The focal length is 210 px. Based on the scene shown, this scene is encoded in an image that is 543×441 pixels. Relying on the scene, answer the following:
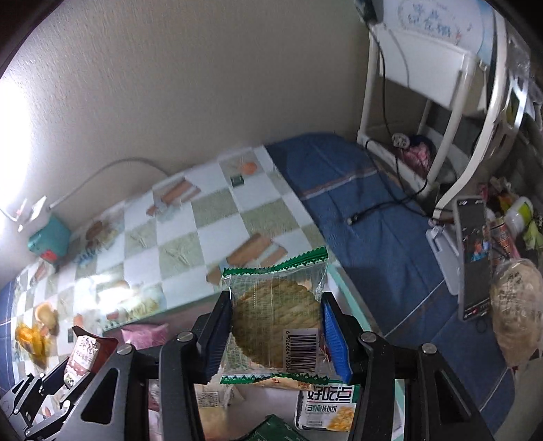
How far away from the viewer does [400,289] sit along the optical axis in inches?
8.57

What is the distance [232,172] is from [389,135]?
0.432 meters

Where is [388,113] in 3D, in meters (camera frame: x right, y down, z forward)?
(0.312, -0.299, 0.462)

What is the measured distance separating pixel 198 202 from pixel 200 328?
0.271 meters

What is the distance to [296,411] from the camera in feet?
0.429

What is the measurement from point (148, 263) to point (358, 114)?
53.6 centimetres

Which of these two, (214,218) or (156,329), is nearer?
(156,329)

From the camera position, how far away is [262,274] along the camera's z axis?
118mm

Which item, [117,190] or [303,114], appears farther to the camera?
[303,114]

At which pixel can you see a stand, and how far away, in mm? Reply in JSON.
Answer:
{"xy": [447, 263], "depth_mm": 227}

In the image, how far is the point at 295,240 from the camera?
26.9 cm

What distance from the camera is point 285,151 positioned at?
39.9 cm

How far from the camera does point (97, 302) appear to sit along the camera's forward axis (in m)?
0.225

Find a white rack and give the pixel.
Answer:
[426, 82]

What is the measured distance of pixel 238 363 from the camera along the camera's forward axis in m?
0.091

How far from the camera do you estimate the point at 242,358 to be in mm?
92

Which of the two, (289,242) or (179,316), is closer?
(179,316)

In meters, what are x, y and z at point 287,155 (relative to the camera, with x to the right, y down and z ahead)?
(0.029, -0.124, 0.390)

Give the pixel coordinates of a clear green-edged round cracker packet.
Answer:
(275, 315)

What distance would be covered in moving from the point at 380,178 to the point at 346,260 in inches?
7.32
